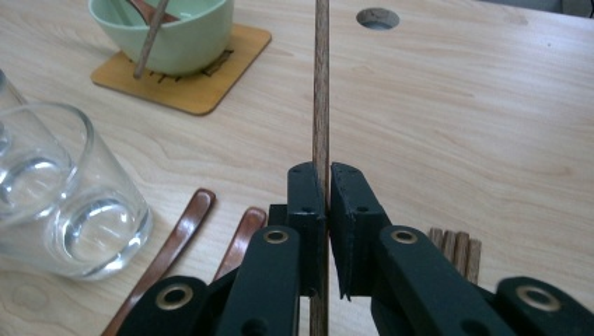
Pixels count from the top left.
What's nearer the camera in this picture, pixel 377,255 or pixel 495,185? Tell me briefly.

Of pixel 377,255 and pixel 495,185, the shallower in depth is pixel 377,255.

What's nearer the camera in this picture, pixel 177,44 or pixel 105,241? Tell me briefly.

Of pixel 177,44 and pixel 105,241, the shallower in depth is pixel 105,241.

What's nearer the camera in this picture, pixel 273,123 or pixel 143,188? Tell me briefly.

Of pixel 273,123 and pixel 143,188, the shallower in depth is pixel 143,188.

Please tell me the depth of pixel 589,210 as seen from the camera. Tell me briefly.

The range from the camera to pixel 589,210 is 8.1 inches.

